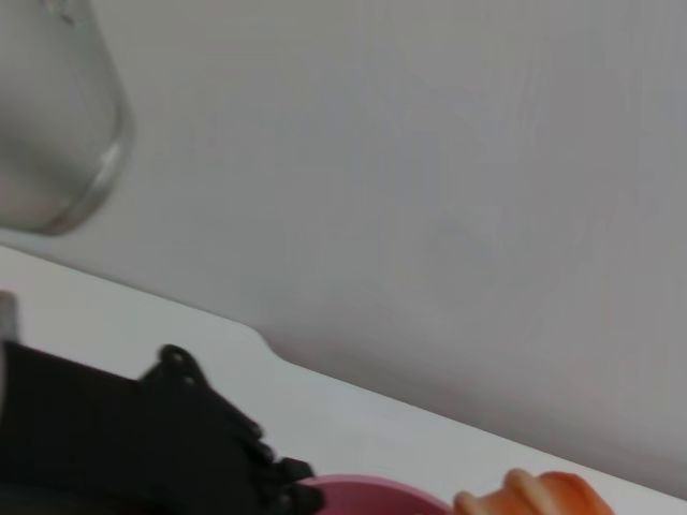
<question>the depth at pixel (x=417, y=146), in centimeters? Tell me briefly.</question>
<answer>The distance from the camera to pixel (x=417, y=146) is 37.9 cm.</answer>
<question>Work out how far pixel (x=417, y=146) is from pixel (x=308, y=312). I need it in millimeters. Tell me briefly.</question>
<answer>In the real scene, pixel (x=417, y=146) and pixel (x=308, y=312) are separated by 170 mm, point to point.</answer>
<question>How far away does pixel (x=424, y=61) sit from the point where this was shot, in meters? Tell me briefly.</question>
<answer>From the lens, pixel (x=424, y=61) is about 0.351 m away.</answer>
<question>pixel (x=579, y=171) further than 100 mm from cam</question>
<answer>yep</answer>
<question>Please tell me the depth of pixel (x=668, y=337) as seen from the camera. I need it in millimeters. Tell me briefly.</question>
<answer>From where the picture was taken, pixel (x=668, y=337) is about 370 mm away.</answer>
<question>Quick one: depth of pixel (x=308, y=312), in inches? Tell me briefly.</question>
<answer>The depth of pixel (x=308, y=312) is 19.3 in.</answer>
